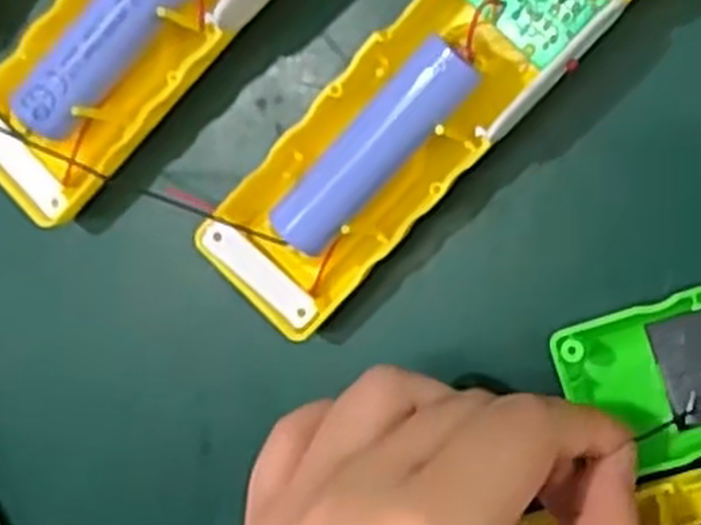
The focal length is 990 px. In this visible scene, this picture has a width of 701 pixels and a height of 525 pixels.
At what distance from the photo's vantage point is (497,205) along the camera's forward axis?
27.5cm

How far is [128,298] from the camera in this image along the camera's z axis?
31.0cm

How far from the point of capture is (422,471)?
205 mm

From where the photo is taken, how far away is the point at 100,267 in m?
0.311

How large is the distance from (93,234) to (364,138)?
0.098m

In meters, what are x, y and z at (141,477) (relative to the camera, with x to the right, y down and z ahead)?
(-0.063, 0.065, 0.314)

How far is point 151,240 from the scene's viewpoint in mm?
306

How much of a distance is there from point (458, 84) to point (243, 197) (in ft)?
0.226

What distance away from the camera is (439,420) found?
22.2cm

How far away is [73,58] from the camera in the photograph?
0.272m

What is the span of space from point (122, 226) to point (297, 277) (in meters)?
0.061

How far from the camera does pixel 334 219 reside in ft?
0.846

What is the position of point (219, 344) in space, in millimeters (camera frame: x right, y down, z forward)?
(-38, 25, 305)

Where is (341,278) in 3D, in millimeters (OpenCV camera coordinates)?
(-2, 4, 280)

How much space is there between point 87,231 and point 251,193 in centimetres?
6.0

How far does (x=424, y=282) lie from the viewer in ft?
0.927

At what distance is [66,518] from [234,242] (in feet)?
0.356

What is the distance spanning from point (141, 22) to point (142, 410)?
117 mm
